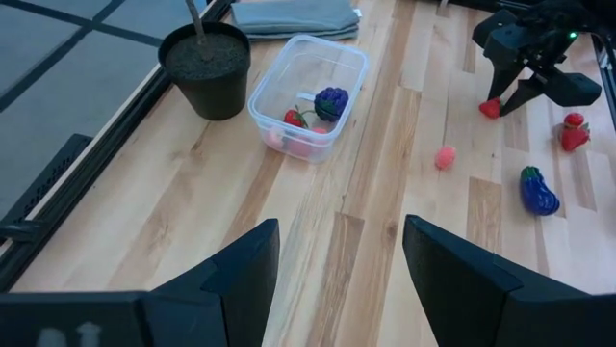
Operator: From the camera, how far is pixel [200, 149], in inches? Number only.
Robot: 17.6
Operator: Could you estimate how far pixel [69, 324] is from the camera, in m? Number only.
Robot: 0.036
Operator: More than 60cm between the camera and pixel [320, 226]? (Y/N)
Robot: N.
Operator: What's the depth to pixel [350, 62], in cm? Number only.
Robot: 46.1
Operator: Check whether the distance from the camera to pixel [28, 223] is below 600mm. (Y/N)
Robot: Y.
